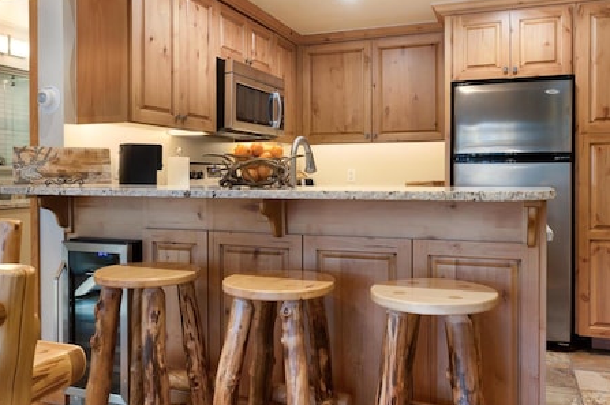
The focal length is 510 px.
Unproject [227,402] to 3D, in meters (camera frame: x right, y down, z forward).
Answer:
(-0.24, 0.61, 1.58)

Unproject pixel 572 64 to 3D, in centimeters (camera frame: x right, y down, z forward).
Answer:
(178, -92, 329)

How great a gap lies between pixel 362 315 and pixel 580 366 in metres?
1.91

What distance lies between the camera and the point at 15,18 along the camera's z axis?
420 cm

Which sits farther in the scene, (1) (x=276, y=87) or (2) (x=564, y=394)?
(1) (x=276, y=87)

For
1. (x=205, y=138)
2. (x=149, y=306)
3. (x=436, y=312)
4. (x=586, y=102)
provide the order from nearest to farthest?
(x=436, y=312)
(x=149, y=306)
(x=586, y=102)
(x=205, y=138)

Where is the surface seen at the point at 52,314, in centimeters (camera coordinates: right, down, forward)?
(-124, 55, 255)

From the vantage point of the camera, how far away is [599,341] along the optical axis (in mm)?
3322

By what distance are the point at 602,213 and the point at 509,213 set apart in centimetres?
196

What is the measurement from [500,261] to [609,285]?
6.60 feet

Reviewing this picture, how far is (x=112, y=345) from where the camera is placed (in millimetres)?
1815

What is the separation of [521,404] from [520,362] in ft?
0.47

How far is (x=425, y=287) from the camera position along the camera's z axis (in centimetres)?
156

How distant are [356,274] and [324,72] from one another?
2958 mm

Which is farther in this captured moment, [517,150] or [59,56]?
[517,150]

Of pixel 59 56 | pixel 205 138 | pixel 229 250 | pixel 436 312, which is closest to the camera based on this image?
pixel 436 312

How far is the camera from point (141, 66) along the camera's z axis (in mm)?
2663

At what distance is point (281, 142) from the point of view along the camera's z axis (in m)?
4.51

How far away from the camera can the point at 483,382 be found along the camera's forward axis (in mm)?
1762

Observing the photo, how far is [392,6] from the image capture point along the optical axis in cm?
369

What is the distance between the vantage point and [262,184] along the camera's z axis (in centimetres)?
203

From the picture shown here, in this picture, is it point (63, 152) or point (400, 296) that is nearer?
point (400, 296)

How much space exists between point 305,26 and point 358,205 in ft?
9.07
